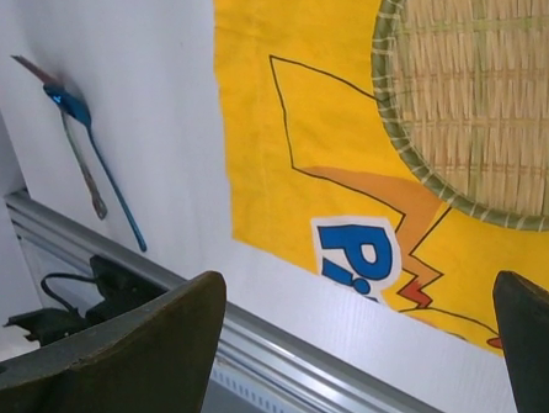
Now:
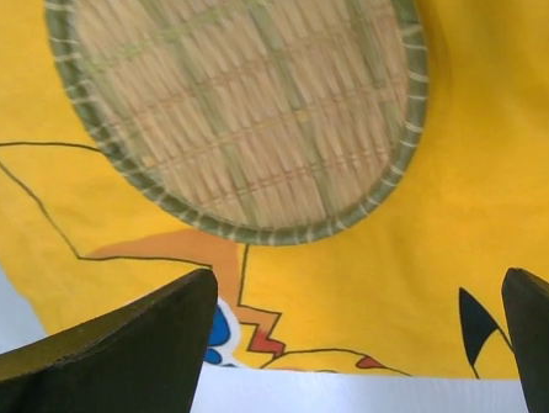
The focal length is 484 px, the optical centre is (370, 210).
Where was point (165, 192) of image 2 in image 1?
[409, 145]
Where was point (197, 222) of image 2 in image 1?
[425, 178]
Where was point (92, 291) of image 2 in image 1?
[290, 197]
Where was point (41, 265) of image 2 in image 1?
[258, 161]
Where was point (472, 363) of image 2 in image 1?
out of view
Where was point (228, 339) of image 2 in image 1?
[384, 277]
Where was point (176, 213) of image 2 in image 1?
[411, 166]
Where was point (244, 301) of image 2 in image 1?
[416, 253]
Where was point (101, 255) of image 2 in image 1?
[314, 172]
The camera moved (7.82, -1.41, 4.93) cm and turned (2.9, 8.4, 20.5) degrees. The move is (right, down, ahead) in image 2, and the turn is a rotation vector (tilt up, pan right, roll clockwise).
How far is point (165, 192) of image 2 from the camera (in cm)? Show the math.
Same point in image 1: (409, 145)
Lens distortion: small
Without the rotation = (409, 145) rotated by (-2.9, -8.4, -20.5) degrees = (319, 172)
Parallax in x = 319 - 165 = 154 px
Pixels from centre = 319 - 370 = -51 px
Depth = (focal length * move right - pixels from centre * move ahead) / parallax = (484 * 7.82 - (-51) * 4.93) / 154 = (3784.88 - (-251.43)) / 154 = 4036.31 / 154 = 26.2 cm
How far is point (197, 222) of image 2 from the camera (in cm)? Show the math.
Same point in image 1: (425, 178)
Lens distortion: small
Without the rotation = (425, 178) rotated by (-2.9, -8.4, -20.5) degrees = (345, 198)
Parallax in x = 345 - 197 = 148 px
Pixels from centre = 345 - 370 = -25 px
Depth = (focal length * move right - pixels from centre * move ahead) / parallax = (484 * 7.82 - (-25) * 4.93) / 148 = (3784.88 - (-123.25)) / 148 = 3908.13 / 148 = 26.4 cm
